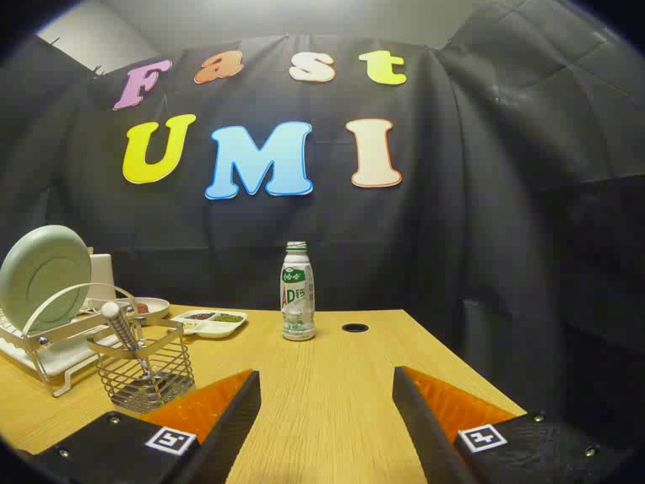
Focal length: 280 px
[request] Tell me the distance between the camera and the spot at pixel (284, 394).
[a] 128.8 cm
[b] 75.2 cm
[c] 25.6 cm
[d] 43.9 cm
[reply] c
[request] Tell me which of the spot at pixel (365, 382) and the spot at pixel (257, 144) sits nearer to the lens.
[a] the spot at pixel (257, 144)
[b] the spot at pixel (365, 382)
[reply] b
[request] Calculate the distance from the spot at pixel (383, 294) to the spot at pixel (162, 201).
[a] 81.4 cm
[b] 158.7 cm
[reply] a
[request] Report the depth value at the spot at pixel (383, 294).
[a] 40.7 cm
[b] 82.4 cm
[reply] b
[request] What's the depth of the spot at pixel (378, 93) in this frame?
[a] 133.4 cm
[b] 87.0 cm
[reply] b
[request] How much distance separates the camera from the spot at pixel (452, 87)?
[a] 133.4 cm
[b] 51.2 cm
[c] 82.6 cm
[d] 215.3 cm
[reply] c
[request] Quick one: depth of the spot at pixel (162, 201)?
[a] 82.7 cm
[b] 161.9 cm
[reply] a
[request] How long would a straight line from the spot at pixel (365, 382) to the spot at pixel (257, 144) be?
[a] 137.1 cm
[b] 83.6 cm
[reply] b
